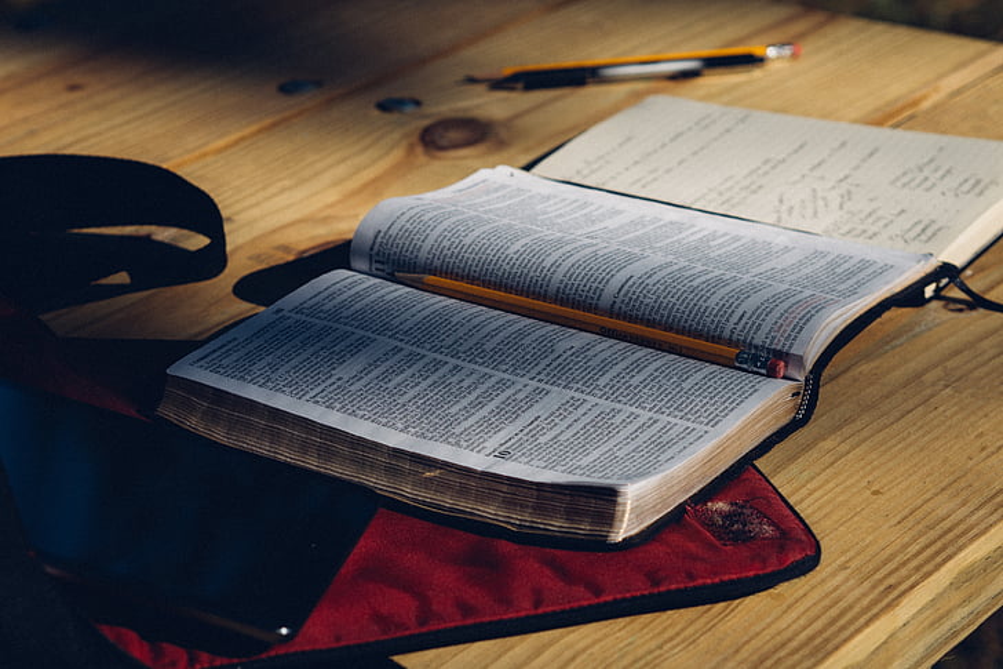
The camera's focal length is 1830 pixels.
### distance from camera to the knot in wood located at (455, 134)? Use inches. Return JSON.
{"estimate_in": 37.2}

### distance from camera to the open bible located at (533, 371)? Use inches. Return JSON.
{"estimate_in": 26.4}

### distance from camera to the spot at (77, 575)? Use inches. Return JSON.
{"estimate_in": 22.8}

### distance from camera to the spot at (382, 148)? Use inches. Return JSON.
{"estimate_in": 36.7}

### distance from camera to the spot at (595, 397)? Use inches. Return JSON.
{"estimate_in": 25.6}

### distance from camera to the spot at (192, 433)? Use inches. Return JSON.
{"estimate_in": 26.0}

